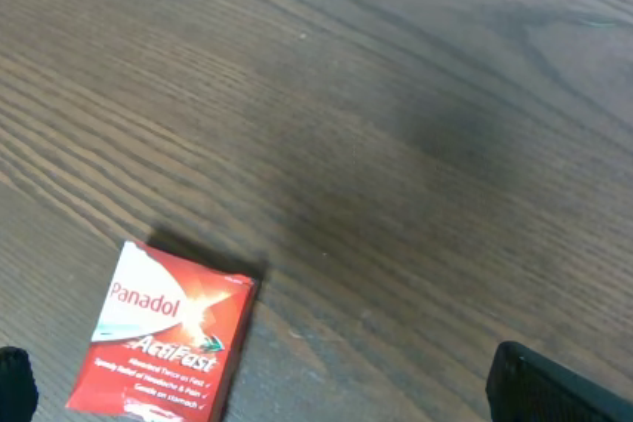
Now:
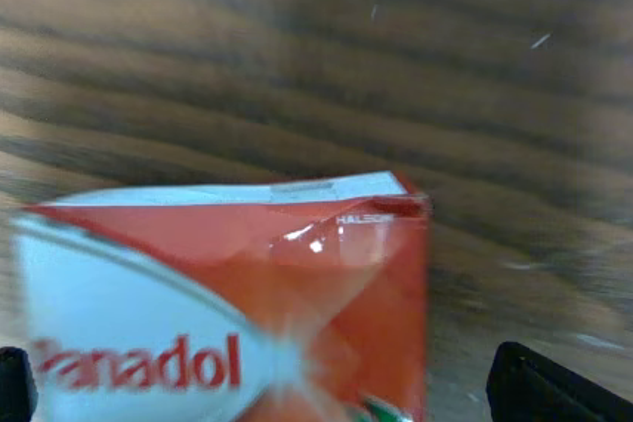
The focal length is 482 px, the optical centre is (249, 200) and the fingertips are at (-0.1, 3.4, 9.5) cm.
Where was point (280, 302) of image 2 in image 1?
[198, 295]
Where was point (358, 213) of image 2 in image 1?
[232, 278]
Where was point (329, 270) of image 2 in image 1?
[216, 290]
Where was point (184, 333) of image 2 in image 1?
[164, 295]
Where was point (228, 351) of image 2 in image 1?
[175, 304]
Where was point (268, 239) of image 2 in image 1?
[201, 275]
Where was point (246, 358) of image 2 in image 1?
[180, 308]
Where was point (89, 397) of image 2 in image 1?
[125, 304]
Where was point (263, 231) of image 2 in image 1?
[201, 273]
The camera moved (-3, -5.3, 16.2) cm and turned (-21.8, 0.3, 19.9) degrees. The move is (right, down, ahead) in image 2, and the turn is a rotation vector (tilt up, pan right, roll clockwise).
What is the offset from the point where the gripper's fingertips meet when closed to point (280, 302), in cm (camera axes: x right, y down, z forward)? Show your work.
In image 1: (198, 295)
Lens distortion: small
With the camera's turn undone = (198, 295) rotated by (21.8, -0.3, -19.9) degrees = (199, 125)
Shift in y = 125 - 302 = -177 px
Pixels from centre = 125 - 200 = -75 px
Depth = (focal length * move down - pixels from centre * move ahead) / shift = (482 * (-5.3) - (-75) * 16.2) / (-177) = (-2554.6 - (-1215)) / (-177) = -1339.6 / (-177) = 7.6 cm
Right of the camera = (x - centre x) * depth / focal length = (280 - 249) * 7.6 / 482 = 0.5 cm
Down from the camera = (y - centre y) * depth / focal length = (302 - 200) * 7.6 / 482 = 1.6 cm
Offset = (right, down, depth) - fingertips = (0.5, 1.6, 7.6) - (-0.1, 3.4, 9.5) = (0.6, -1.8, -1.9) cm
If I closed now, would that point be between the fingertips? no
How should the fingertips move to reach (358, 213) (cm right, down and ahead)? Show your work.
In image 1: (232, 278)
Lens distortion: small
With the camera's turn undone = (232, 278) rotated by (21.8, -0.3, -19.9) degrees = (225, 98)
Shift in x = 225 - 358 = -133 px
Pixels from centre = 225 - 249 = -24 px
Depth = (focal length * move right - pixels from centre * move ahead) / shift = (482 * (-3) - (-24) * 16.2) / (-133) = (-1446 - (-388.8)) / (-133) = -1057.2 / (-133) = 7.9 cm
Right of the camera = (x - centre x) * depth / focal length = (358 - 249) * 7.9 / 482 = 1.8 cm
Down from the camera = (y - centre y) * depth / focal length = (213 - 200) * 7.9 / 482 = 0.2 cm
Offset = (right, down, depth) - fingertips = (1.8, 0.2, 7.9) - (-0.1, 3.4, 9.5) = (1.9, -3.2, -1.6) cm
If I closed now, would that point be between the fingertips? no
